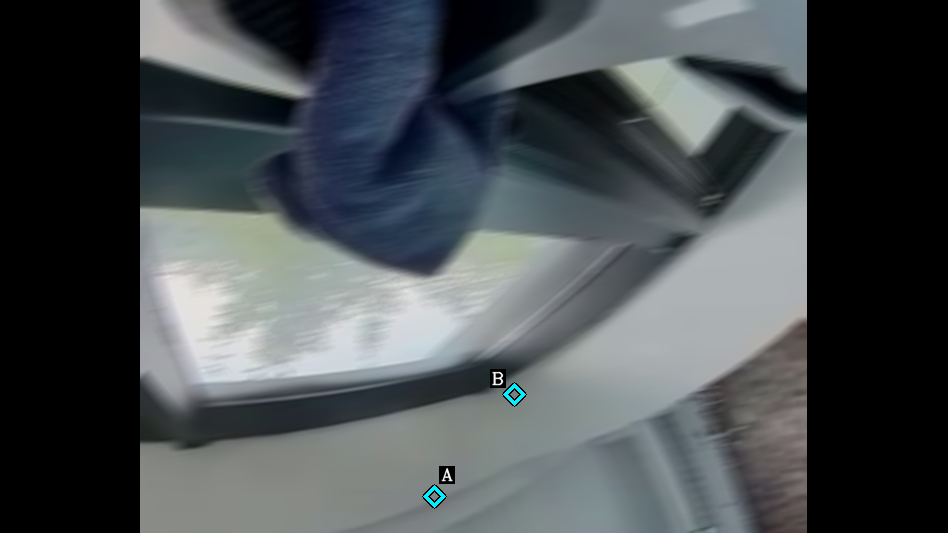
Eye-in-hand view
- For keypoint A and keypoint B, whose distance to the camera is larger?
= keypoint B
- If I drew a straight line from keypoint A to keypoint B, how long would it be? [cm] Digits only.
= 41.9
